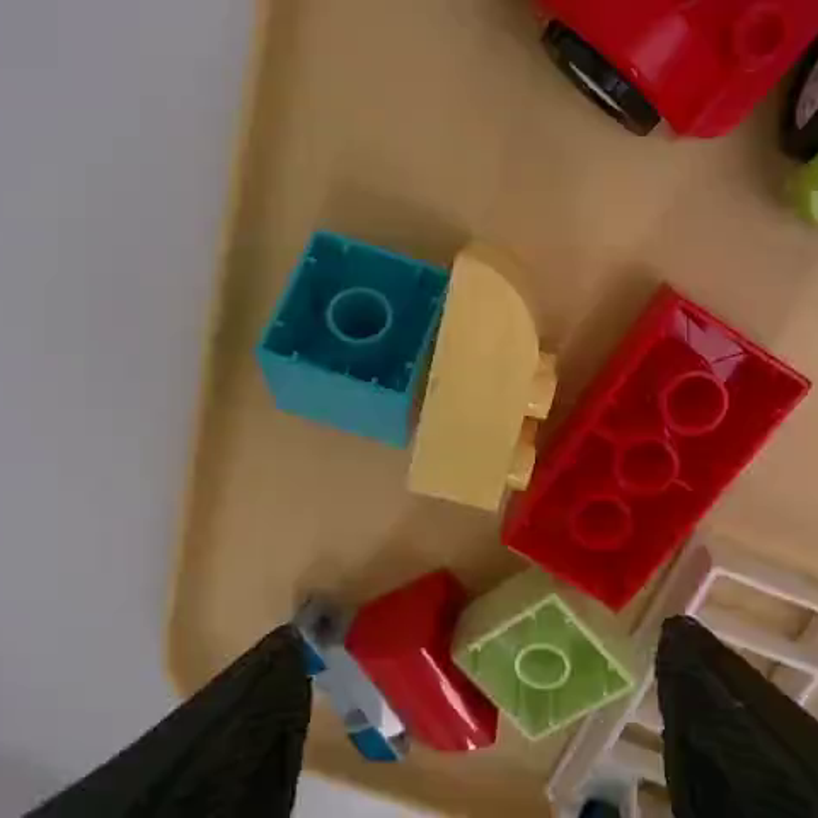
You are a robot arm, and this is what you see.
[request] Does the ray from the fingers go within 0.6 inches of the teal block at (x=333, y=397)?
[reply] No.
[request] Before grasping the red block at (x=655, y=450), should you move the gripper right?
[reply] Yes.
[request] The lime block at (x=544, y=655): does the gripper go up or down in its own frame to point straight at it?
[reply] Down.
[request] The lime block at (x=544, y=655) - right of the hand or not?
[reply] Yes.
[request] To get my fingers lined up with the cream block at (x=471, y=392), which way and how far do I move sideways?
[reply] 0.1 inches left.
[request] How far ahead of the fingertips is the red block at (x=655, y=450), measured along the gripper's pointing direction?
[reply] 2.1 inches.
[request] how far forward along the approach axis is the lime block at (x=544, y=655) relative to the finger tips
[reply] 2.0 inches.
